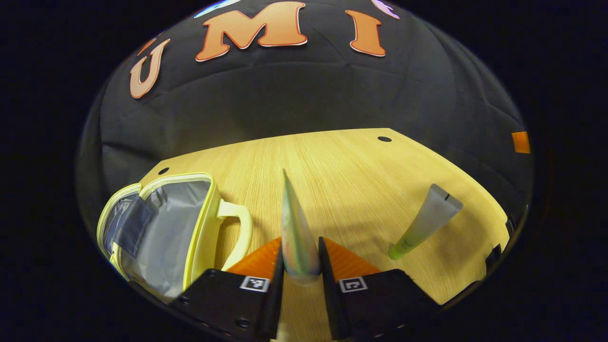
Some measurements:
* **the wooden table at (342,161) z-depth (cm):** 38
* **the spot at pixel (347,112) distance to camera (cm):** 53
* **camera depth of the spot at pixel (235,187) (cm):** 32
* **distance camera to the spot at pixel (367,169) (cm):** 35
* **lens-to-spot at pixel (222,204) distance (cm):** 21
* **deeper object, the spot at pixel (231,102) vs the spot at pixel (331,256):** spot at pixel (231,102)
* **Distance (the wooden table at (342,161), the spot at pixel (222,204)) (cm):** 30
